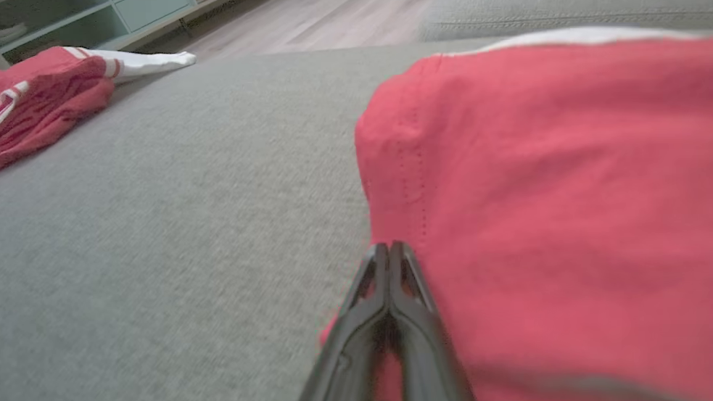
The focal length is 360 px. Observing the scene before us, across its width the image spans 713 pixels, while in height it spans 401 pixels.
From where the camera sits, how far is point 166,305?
0.130 meters

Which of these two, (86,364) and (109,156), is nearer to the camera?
(86,364)

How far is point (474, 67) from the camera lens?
11.3 centimetres

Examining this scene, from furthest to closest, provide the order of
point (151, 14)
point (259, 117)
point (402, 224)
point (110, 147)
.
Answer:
point (151, 14)
point (110, 147)
point (259, 117)
point (402, 224)

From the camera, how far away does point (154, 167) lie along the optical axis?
21.1 centimetres

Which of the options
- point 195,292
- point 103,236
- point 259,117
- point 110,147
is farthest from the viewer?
point 110,147

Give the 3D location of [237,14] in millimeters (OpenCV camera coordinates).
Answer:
(-769, -1206, 2470)

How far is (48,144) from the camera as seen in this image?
0.975 feet

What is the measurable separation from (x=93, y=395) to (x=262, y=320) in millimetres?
59

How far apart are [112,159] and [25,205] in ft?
0.186

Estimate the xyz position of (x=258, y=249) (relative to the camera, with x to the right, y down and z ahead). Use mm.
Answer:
(-36, 19, 137)

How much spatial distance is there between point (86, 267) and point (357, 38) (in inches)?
61.16

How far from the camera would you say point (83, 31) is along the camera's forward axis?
1.892 m

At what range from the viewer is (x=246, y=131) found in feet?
0.704

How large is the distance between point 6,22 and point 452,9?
208.9cm

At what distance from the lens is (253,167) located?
0.181 metres

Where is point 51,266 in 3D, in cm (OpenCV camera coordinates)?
(-13.9, 3.0, 16.9)

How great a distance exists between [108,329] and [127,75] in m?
0.311

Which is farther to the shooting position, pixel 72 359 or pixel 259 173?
pixel 259 173

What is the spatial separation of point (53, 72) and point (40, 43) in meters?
1.958

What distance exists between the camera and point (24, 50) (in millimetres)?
1681

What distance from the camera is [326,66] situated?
0.280m
